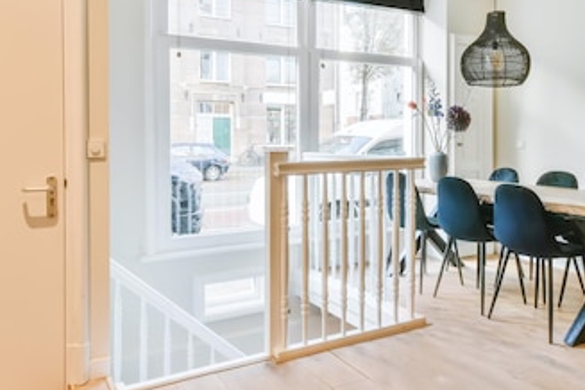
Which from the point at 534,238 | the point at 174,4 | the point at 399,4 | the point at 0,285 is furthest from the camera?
the point at 399,4

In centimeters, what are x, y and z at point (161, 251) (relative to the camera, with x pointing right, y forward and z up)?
(-97, 403, -41)

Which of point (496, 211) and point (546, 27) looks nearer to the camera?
point (496, 211)

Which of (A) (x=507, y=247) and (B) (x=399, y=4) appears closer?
(A) (x=507, y=247)

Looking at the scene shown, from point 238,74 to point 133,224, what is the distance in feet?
4.70

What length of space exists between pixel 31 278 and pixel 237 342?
2.35 meters

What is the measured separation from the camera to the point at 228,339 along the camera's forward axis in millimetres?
4445

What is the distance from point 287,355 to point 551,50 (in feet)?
12.0

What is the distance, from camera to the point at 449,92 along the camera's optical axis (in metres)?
4.83

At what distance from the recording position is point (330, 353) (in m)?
2.78

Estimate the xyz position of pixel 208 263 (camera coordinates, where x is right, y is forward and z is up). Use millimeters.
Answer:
(-654, 4223, -527)

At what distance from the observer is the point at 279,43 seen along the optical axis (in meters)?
4.37

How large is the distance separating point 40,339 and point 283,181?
51.0 inches

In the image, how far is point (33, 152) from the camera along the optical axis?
233 cm

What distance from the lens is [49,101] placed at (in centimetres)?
234

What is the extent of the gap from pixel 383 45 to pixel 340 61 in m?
0.53

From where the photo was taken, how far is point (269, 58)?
4.35 m

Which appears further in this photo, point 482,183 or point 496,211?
point 482,183

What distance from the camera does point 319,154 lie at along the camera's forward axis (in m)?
4.13

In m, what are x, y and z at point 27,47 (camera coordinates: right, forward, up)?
(-1.15, 2.28, 0.65)

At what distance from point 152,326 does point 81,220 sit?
180cm

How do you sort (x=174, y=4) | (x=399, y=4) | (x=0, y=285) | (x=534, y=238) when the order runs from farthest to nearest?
(x=399, y=4)
(x=174, y=4)
(x=534, y=238)
(x=0, y=285)

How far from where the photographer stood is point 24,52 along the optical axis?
2.27m
